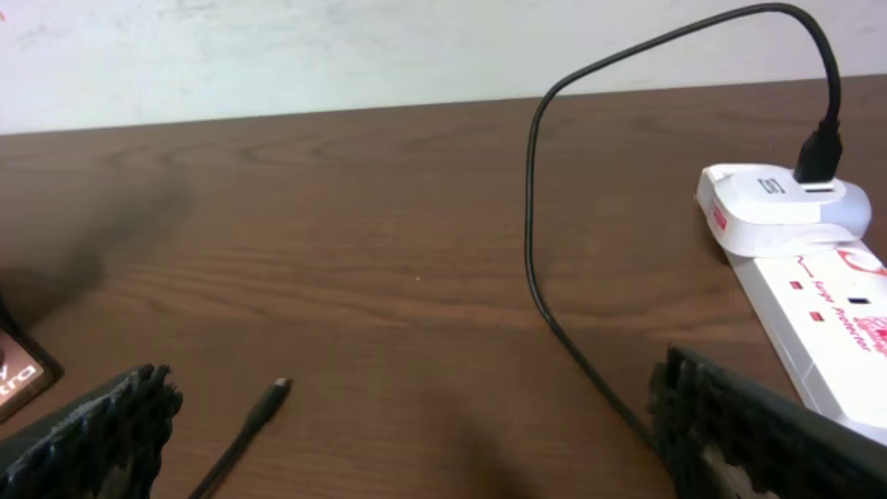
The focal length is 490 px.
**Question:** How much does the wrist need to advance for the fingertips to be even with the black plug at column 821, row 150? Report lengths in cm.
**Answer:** About 18.2 centimetres, forward only.

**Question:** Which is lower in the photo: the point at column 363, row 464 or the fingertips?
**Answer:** The point at column 363, row 464 is lower in the photo.

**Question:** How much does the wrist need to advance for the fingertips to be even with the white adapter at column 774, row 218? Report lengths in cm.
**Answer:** About 16.9 centimetres, forward only.

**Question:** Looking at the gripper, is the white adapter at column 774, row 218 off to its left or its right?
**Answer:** Right, that's it.

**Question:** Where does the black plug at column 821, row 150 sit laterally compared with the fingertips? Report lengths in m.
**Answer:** Looks like 0.225 metres to the right.

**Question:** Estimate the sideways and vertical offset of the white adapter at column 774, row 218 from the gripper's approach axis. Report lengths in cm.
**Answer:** Move the gripper 20.2 centimetres to the right and 3.5 centimetres down.

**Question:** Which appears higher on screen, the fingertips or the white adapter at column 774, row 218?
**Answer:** The white adapter at column 774, row 218 is higher in the photo.

